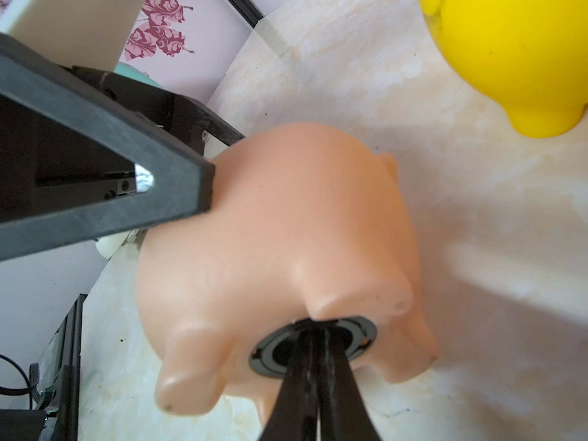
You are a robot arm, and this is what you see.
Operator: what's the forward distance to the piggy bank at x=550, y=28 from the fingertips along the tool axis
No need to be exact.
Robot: Approx. 0.04 metres.
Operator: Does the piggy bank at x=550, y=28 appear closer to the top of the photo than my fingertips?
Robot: Yes.
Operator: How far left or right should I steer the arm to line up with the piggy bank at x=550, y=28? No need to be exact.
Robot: 0.07 metres to the right.
